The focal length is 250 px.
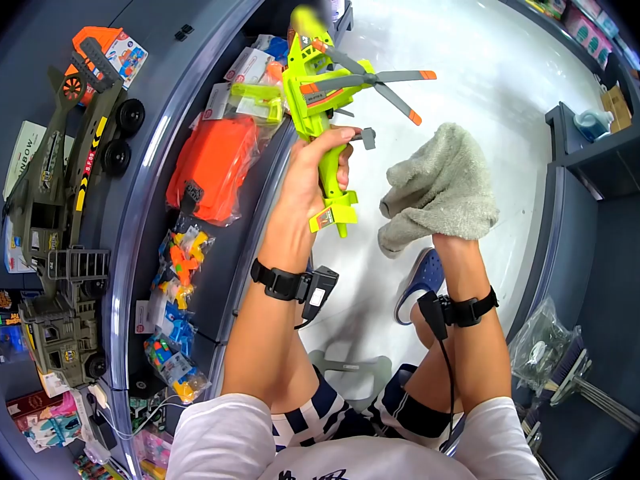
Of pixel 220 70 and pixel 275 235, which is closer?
pixel 275 235

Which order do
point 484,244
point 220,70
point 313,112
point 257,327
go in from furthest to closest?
1. point 484,244
2. point 220,70
3. point 257,327
4. point 313,112

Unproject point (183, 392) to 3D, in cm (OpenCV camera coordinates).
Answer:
(-51.8, 58.0, 69.7)

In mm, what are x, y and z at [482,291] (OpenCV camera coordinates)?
(200, 62, 250)

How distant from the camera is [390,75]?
0.595 feet

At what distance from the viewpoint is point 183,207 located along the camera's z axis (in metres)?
0.74

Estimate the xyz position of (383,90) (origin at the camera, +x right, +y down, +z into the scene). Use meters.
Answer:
(0.059, -0.137, 0.190)

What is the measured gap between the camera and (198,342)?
0.79 meters

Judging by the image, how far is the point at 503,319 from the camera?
0.83 m

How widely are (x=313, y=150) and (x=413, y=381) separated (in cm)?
44.9

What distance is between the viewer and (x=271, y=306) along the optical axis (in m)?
0.29

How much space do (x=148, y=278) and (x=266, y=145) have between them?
0.66 meters

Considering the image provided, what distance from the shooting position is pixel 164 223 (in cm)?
77.7

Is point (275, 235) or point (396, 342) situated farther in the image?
point (396, 342)

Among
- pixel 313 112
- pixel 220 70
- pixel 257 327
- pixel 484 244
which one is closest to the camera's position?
pixel 313 112

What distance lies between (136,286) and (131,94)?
67.0 centimetres

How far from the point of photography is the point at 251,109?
71.2 cm

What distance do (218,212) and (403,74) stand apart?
0.68 m

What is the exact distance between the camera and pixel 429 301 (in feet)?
0.98

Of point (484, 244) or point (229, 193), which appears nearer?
point (229, 193)

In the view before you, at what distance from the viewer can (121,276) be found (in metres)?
0.34

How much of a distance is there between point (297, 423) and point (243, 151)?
29.09 inches

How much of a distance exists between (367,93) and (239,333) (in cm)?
96.2
